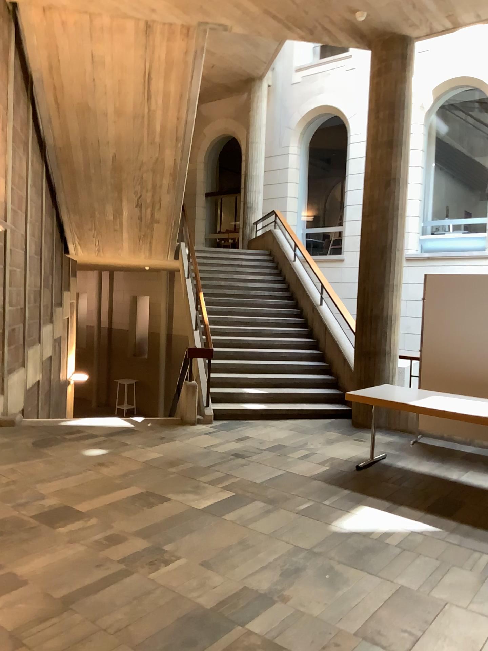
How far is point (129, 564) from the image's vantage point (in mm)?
3150

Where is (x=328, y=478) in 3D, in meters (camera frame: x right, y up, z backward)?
(0.73, -1.38, -4.70)

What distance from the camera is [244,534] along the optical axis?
11.8 ft

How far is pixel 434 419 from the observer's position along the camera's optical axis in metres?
4.63

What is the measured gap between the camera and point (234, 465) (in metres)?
4.96

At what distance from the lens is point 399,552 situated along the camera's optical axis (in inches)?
135

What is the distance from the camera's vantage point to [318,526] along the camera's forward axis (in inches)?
148

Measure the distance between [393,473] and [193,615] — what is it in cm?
271

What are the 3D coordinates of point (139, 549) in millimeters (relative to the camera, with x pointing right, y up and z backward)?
(-634, -1417, -3336)

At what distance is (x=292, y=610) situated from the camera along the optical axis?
2752mm

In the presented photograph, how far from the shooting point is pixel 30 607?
8.88ft

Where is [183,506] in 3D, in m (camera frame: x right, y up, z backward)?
(-0.44, -1.39, -4.02)

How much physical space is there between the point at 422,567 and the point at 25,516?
2.60 meters

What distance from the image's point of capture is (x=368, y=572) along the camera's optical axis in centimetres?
316
